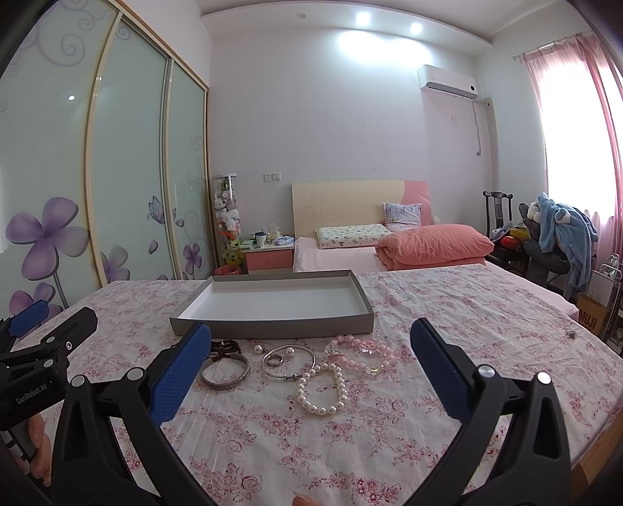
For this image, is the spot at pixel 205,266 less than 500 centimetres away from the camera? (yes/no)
yes
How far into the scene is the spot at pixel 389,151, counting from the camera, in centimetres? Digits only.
229
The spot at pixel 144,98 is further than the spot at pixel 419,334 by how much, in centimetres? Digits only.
96
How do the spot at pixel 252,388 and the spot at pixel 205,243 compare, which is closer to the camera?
spot at pixel 252,388
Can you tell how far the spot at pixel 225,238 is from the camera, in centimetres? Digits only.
228
